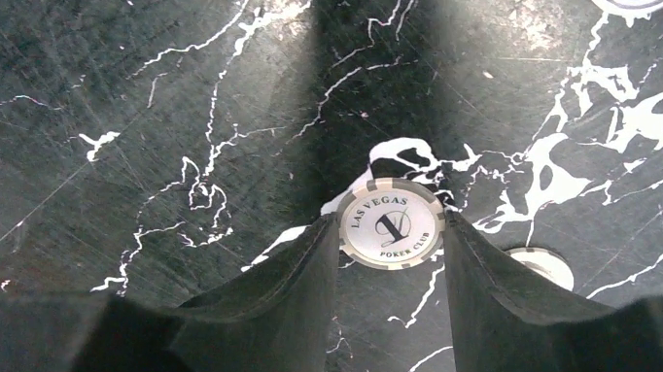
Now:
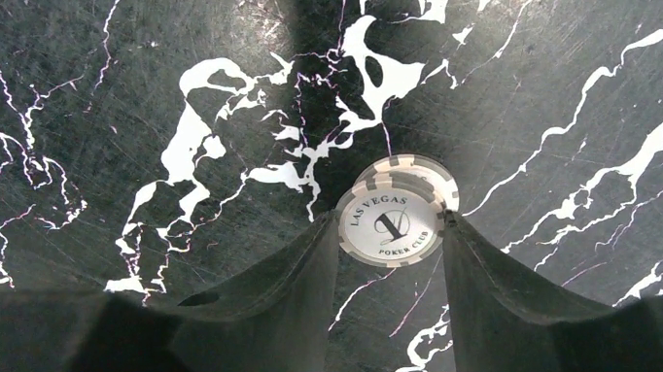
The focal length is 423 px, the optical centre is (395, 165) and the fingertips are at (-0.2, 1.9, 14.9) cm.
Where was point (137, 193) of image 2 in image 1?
[284, 232]
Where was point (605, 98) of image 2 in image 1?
out of view
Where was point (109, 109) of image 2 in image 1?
[295, 158]
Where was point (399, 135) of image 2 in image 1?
[541, 232]
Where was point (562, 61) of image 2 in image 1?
out of view
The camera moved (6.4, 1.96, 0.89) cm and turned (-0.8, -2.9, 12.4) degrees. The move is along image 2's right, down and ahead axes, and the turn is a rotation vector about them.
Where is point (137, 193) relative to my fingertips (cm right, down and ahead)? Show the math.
In image 1: (284, 232)
Lens distortion: small
Without the rotation = (284, 232) rotated by (0.8, 2.9, -12.4) degrees = (323, 245)
Shift in x = 323 - 137 = 186 px
Pixels from centre = 323 - 395 = -72 px
Depth = (focal length * move right - pixels from centre * move ahead) / shift = (423 * 6.4 - (-72) * 0.89) / 186 = (2707.2 - (-64.08)) / 186 = 2771.28 / 186 = 14.9 cm
Right of the camera = (x - centre x) * depth / focal length = (137 - 395) * 14.9 / 423 = -9.1 cm
Down from the camera = (y - centre y) * depth / focal length = (193 - 165) * 14.9 / 423 = 1.0 cm
From the fingertips = (right, down, depth) - fingertips = (-9.1, 1.0, 14.9) - (-0.2, 1.9, 14.9) = (-8.9, -0.9, 0.0) cm
Would the fingertips close on that exact spot? no
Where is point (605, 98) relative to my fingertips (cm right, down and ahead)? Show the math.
In image 1: out of view, so can't triangulate
Depth by eye ~ 14.1 cm
Right of the camera = (x - centre x) * depth / focal length = (605 - 395) * 14.1 / 423 = 7.0 cm
Down from the camera = (y - centre y) * depth / focal length = (98 - 165) * 14.1 / 423 = -2.2 cm
From the fingertips = (right, down, depth) - fingertips = (7.0, -2.2, 14.1) - (-0.2, 1.9, 14.9) = (7.2, -4.1, -0.8) cm
Would the fingertips close on that exact spot? no
